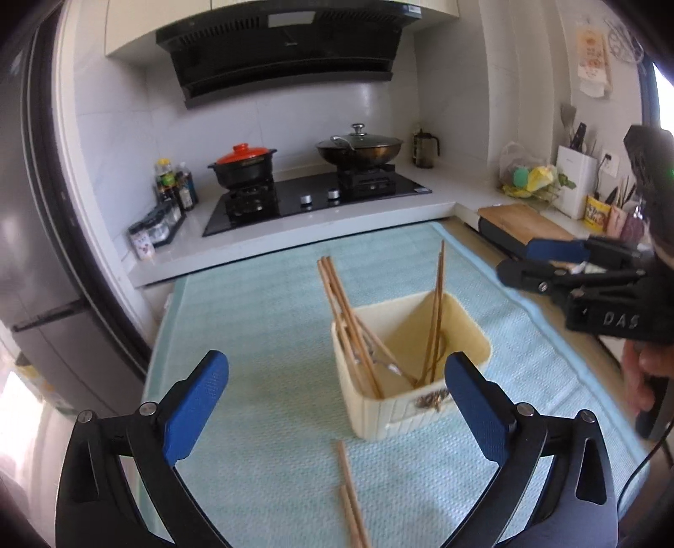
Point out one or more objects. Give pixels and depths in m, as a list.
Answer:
- cream square holder (421, 404): 0.238 m
- pale green mat (261, 320): 0.492 m

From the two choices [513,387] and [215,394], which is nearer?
[215,394]

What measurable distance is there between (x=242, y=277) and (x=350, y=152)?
1.679ft

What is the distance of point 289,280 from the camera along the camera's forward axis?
1.932 ft

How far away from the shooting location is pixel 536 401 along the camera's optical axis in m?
0.28

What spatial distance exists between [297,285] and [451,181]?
0.76m

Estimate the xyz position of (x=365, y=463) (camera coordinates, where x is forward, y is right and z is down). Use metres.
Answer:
(0.265, 0.039, 0.231)

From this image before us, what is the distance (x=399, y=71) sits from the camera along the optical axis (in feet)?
3.08

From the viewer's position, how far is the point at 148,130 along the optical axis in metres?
0.75

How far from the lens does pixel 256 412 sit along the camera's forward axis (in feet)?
1.10

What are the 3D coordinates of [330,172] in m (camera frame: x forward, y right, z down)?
(1.121, -0.018, -0.485)

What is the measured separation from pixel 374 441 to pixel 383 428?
0.05 meters

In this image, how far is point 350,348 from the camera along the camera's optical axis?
290 millimetres

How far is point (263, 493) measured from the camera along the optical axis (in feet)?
0.77

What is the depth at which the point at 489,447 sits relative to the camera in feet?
0.20

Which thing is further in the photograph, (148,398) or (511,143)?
(511,143)

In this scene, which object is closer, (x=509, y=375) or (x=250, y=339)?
(x=509, y=375)

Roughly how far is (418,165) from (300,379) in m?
1.13
